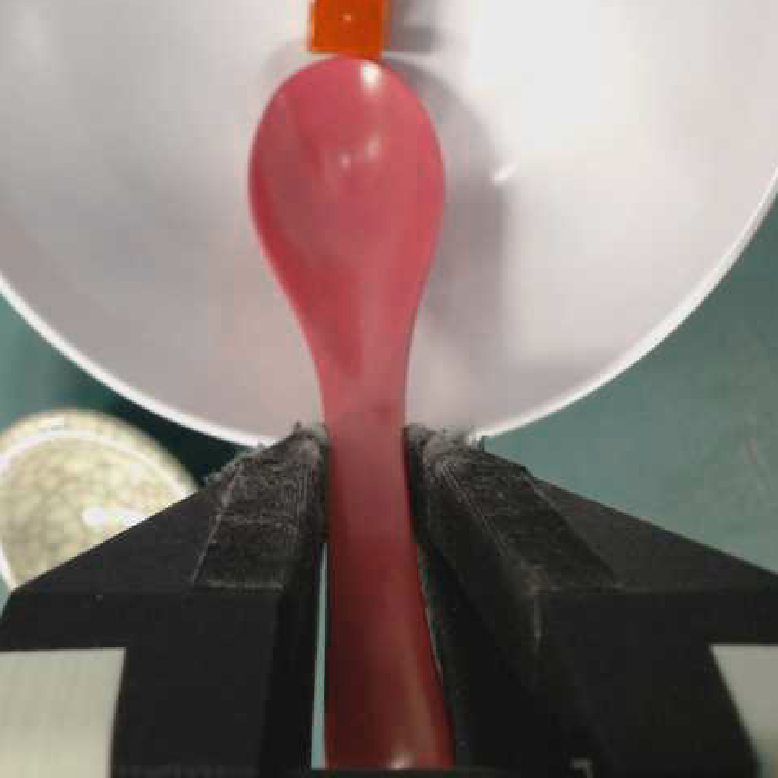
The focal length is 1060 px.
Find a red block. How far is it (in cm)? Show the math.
Location: (352, 22)
Edge pixels: (309, 26), (389, 26)
Span in pixels = 389 - 309 = 80 px
Real span ≈ 1.5 cm
Distance from the camera = focal length * real span / span in pixels = 1060 * 1.5 / 80 = 19.9 cm
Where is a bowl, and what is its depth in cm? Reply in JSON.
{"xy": [638, 239], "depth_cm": 18.5}
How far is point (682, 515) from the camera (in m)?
0.260
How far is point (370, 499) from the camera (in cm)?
15.2
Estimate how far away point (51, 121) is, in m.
0.209
